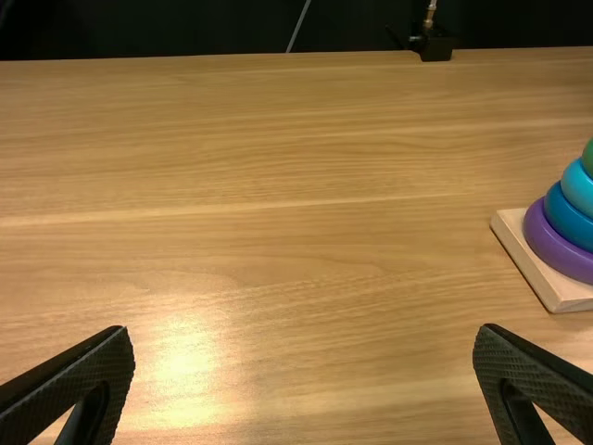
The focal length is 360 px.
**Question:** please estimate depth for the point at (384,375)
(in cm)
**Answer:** 20.8 cm

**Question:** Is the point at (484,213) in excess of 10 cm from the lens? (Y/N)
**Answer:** Y

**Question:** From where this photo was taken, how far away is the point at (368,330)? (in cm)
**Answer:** 22.8 cm

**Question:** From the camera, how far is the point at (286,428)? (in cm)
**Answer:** 18.7 cm

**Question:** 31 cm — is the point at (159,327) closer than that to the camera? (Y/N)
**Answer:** Y

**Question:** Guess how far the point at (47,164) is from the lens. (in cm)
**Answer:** 34.9 cm

